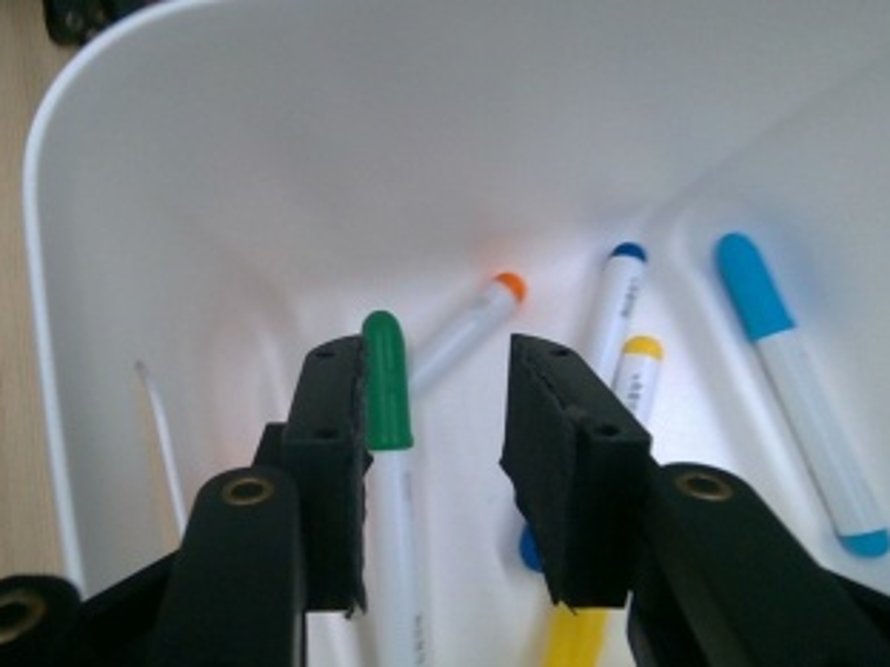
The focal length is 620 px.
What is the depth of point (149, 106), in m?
0.12
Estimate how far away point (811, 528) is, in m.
0.24
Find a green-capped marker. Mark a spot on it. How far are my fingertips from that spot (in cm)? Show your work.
Where the fingertips would meet: at (433, 378), depth ~ 11.2 cm
Green-capped marker: at (392, 437), depth ~ 22.4 cm
Ahead = object depth - fingertip depth = 22.4 - 11.2 = 11.2 cm
Right of the fingertips ~ -0.6 cm
Down from the fingertips ~ 2.8 cm
Total distance = sqrt(ahead**2 + right**2 + down**2) = sqrt(11.2**2 + (-0.6)**2 + 2.8**2) = 11.6 cm
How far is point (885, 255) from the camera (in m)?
0.22
